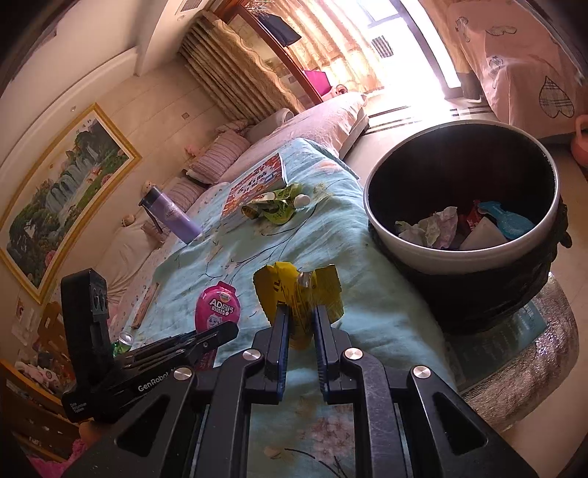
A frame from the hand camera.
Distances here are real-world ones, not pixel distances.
Input: How far is it from the point at [311, 289] over to the point at [381, 240]?
Output: 10.0 centimeters.
Input: Please compare the point at [370, 285] and the point at [311, 289] and say which is nearer to the camera.
Output: The point at [311, 289].
Input: Is the point at [329, 229] at less than 12 centimeters from the camera? Return a boolean.
Output: False
Input: Tell me how far into the scene the point at [452, 191] sits, measured from the camera.
Output: 24.1 centimeters.
